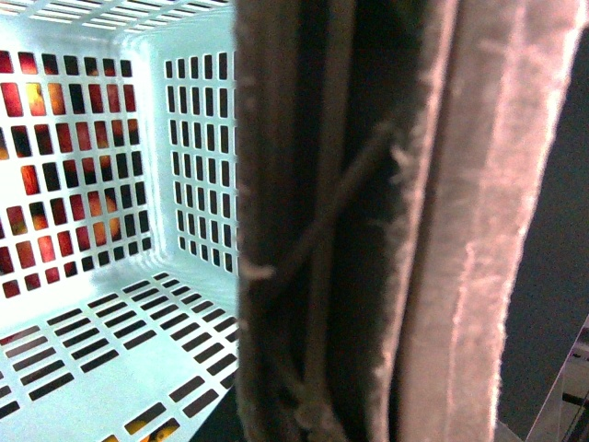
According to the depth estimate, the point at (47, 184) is 28cm from the camera.
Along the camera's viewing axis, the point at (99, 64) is 28cm out.
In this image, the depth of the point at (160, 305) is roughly 31cm.
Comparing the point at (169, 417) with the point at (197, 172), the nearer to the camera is the point at (169, 417).
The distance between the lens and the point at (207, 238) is 34cm.
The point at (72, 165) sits 29cm from the camera.
